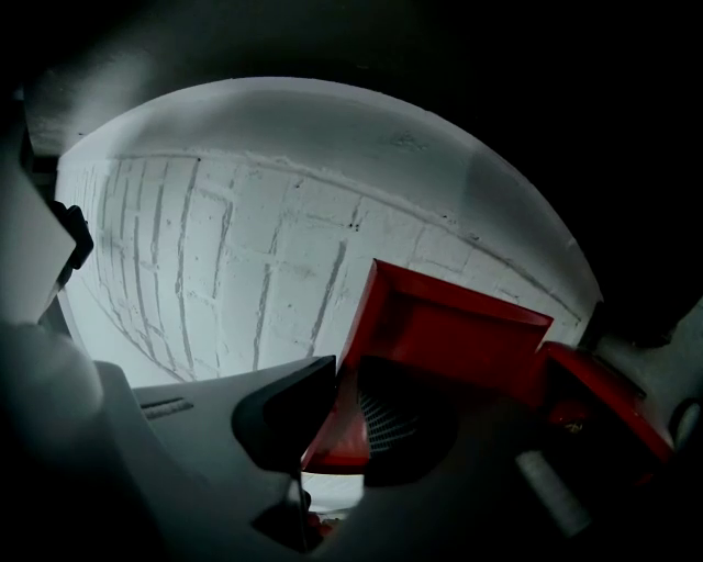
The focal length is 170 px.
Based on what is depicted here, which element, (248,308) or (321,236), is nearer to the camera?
(321,236)

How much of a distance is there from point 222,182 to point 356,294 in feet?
0.590

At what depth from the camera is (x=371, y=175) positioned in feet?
0.419

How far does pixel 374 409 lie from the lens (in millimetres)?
79

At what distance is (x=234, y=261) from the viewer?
6.05 inches

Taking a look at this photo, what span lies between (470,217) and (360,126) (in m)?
0.132

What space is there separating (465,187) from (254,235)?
20.9cm

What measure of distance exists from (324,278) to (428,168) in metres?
0.141

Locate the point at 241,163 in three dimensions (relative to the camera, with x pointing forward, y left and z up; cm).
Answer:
(12.1, 10.6, 11.1)

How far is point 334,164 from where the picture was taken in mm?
124

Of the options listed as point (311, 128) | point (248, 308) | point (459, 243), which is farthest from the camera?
point (248, 308)

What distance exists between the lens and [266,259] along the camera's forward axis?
15.3 cm

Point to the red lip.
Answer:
(335, 438)

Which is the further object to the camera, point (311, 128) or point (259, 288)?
point (259, 288)

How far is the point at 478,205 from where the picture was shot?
5.23 inches

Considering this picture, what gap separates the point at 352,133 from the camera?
0.370ft

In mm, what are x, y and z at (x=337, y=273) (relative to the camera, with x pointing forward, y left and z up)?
(159, 14, 5)

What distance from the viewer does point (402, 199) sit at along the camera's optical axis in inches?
5.31

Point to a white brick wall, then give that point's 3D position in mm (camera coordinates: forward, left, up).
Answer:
(221, 251), at (150, 140, 29)
